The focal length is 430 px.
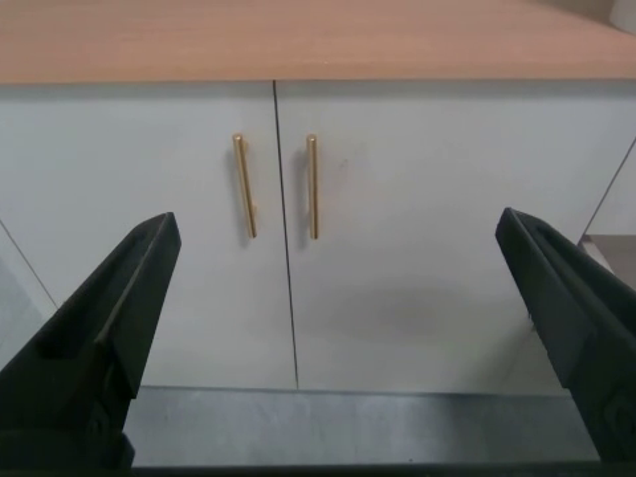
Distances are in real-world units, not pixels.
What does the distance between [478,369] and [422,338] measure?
168 millimetres

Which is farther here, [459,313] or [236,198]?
[459,313]

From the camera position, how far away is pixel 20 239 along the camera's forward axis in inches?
23.74

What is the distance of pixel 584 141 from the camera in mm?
500

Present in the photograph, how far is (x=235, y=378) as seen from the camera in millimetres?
884

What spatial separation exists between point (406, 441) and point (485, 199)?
0.643 meters

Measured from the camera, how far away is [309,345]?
0.799 m

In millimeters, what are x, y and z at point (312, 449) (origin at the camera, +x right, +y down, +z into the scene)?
(-13, 469, 947)

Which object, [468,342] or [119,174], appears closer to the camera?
[119,174]

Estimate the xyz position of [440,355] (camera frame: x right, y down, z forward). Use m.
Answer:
(0.234, 0.224, 0.825)

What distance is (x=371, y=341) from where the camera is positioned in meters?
0.791

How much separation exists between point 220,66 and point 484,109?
281 millimetres

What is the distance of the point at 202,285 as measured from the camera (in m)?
0.677

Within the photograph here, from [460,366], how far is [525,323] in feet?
0.547

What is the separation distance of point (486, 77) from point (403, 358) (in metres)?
0.558

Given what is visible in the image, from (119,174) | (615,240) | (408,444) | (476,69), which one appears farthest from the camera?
(408,444)

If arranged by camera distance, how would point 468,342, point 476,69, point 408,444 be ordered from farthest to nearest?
point 408,444 → point 468,342 → point 476,69

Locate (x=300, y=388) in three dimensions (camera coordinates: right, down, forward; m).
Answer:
(-0.038, 0.322, 0.920)

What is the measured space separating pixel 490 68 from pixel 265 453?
0.873 meters

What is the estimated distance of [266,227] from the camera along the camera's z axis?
0.592 meters

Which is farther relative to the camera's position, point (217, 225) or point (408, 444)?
point (408, 444)

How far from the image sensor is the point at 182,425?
98.2 cm

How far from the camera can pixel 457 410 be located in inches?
39.39
